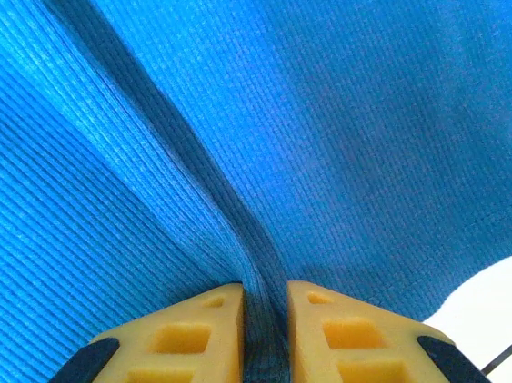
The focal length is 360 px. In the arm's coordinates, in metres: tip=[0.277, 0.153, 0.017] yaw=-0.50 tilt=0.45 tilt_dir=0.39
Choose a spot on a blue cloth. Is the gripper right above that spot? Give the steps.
Blue cloth: at (196, 120)
Where the gripper would land: (265, 301)
Gap right in the image ≈ -0.016 m
Gap up in the image ≈ 0.047 m
Image right, in the arm's axes = (cos(yaw), sin(yaw)) = (cos(-0.50), sin(-0.50)) = (0.878, -0.479)
Image up, in the arm's axes = (-sin(yaw), cos(yaw)) = (0.479, 0.878)
Move = gap right · image right + gap up · image up = -0.016 · (0.878, -0.479) + 0.047 · (0.479, 0.878) = (0.008, 0.049) m
New position = tip + move = (0.277, 0.153) + (0.008, 0.049) = (0.285, 0.202) m
Distance to move = √(0.008² + 0.049²) = 0.050 m
Lined up (within 0.02 m)? 0.050 ≥ 0.02, so no
